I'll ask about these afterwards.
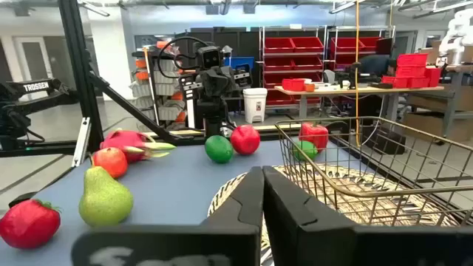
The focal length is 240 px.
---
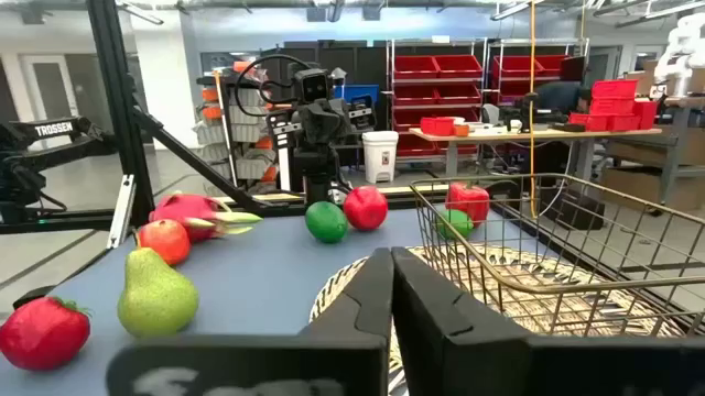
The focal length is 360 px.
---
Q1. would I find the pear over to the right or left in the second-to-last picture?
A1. left

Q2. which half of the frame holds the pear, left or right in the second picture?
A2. left

